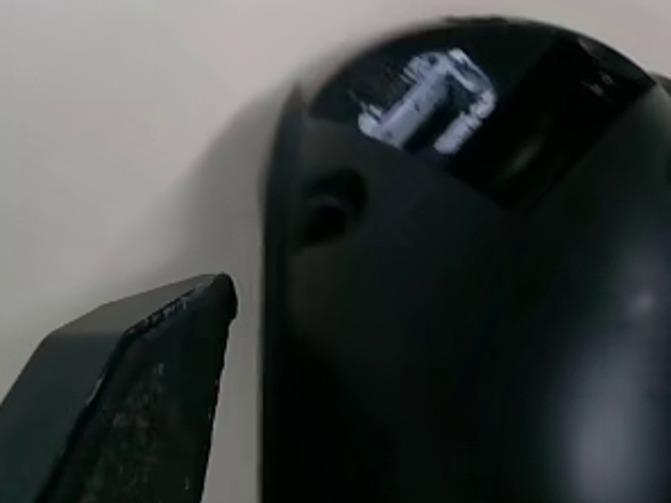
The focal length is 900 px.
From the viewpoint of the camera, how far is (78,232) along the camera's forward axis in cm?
12.5

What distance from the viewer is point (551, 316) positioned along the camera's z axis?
0.093 m

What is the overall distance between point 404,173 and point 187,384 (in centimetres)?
3.4

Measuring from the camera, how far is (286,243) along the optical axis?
0.102m

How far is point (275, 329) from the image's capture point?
0.320 ft

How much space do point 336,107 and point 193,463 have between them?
4.5 centimetres

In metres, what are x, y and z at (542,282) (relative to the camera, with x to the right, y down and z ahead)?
(0.022, 0.003, 0.095)

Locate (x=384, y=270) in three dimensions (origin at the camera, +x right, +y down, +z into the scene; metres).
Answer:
(0.005, 0.002, 0.097)

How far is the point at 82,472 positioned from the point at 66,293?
0.059 meters

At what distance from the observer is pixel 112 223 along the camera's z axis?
0.125m

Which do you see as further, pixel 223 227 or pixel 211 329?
pixel 223 227

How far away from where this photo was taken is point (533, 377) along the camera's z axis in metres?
0.091

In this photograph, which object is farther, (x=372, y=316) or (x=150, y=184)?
(x=150, y=184)

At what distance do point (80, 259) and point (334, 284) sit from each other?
0.138 ft

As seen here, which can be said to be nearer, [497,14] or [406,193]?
[406,193]

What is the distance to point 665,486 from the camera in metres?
0.086

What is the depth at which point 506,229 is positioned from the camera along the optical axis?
0.099 meters

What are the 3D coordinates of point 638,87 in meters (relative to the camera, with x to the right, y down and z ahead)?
(0.038, -0.021, 0.109)

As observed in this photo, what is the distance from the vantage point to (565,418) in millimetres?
88
